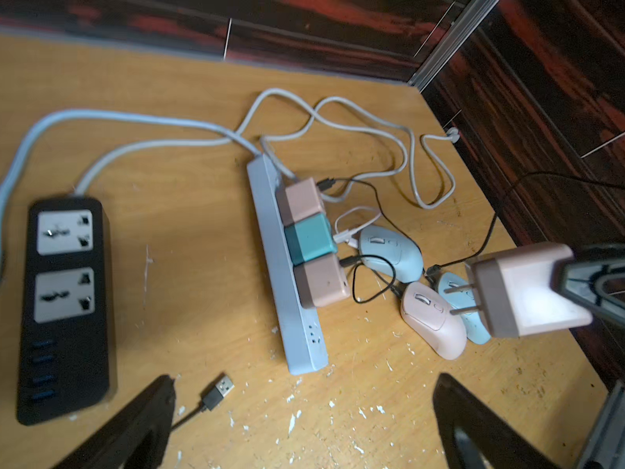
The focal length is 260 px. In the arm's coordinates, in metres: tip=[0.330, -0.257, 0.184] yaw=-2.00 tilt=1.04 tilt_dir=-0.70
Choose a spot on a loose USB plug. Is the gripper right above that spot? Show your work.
Loose USB plug: pixel (219, 389)
Going straight down, the gripper lands at: (218, 390)
Error right in the picture ≈ 0.001 m
Error up in the picture ≈ 0.000 m
Picture right, in the arm's axes = (cos(yaw), sin(yaw)) = (cos(-2.00), sin(-2.00)) = (-0.416, -0.909)
Picture up, in the arm's axes = (-sin(yaw), cos(yaw)) = (0.909, -0.416)
Move = error right × picture right + error up × picture up = 0.001 × (-0.416, -0.909) + 0.000 × (0.909, -0.416) = (0.000, -0.001) m
New position = tip + move = (0.330, -0.257) + (0.000, -0.001) = (0.330, -0.258) m
Distance to move = √(0.000² + (-0.001)²) = 0.001 m
Lined up (within 0.02 m)? 0.001 < 0.02, so yes
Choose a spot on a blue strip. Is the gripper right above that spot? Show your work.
Blue strip: pixel (303, 345)
Going straight down, the gripper lands at: (218, 390)
Error right in the picture ≈ 0.064 m
Error up in the picture ≈ 0.034 m
Picture right, in the arm's axes = (cos(yaw), sin(yaw)) = (cos(-2.00), sin(-2.00)) = (-0.416, -0.909)
Picture up, in the arm's axes = (-sin(yaw), cos(yaw)) = (0.909, -0.416)
Move = error right × picture right + error up × picture up = 0.064 × (-0.416, -0.909) + 0.034 × (0.909, -0.416) = (0.004, -0.072) m
New position = tip + move = (0.330, -0.257) + (0.004, -0.072) = (0.334, -0.329) m
Distance to move = √(0.004² + (-0.072)²) = 0.072 m
Lined up (within 0.02 m)? 0.072 ≥ 0.02, so no
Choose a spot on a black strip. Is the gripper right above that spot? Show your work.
Black strip: pixel (65, 305)
Going straight down, the gripper lands at: (218, 390)
Error right in the picture ≈ -0.121 m
Error up in the picture ≈ 0.050 m
Picture right, in the arm's axes = (cos(yaw), sin(yaw)) = (cos(-2.00), sin(-2.00)) = (-0.416, -0.909)
Picture up, in the arm's axes = (-sin(yaw), cos(yaw)) = (0.909, -0.416)
Move = error right × picture right + error up × picture up = -0.121 × (-0.416, -0.909) + 0.050 × (0.909, -0.416) = (0.096, 0.089) m
New position = tip + move = (0.330, -0.257) + (0.096, 0.089) = (0.426, -0.168) m
Distance to move = √(0.096² + 0.089²) = 0.131 m
Lined up (within 0.02 m)? 0.131 ≥ 0.02, so no
